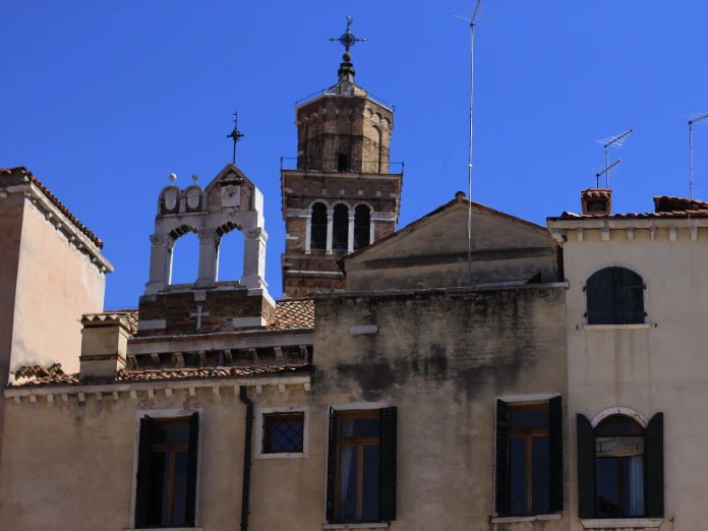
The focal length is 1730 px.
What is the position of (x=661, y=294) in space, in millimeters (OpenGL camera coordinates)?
(4733, -446, -26619)

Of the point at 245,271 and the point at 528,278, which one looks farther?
the point at 245,271

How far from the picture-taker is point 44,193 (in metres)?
30.4

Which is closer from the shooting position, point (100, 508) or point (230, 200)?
point (100, 508)

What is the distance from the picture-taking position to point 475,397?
2682cm

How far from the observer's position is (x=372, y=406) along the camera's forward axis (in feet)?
89.4

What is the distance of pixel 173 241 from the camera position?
36.2 m

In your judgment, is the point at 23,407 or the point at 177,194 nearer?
the point at 23,407

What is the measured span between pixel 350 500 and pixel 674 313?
576 centimetres

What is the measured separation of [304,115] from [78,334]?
34750mm

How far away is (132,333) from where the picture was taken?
35.6 metres

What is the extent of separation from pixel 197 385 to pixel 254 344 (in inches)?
248

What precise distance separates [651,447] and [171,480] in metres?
7.66

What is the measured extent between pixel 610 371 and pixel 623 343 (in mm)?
483

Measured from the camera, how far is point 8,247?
29.8 meters

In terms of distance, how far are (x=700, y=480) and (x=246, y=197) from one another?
1340 centimetres

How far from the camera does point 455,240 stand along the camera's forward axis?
29300 mm

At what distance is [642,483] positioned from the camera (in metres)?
25.6

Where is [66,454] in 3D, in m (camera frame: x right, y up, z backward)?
(-4.67, -3.07, -28.10)

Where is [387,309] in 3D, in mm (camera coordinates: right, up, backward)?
(530, -710, -27751)

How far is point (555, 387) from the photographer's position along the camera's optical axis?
2649cm
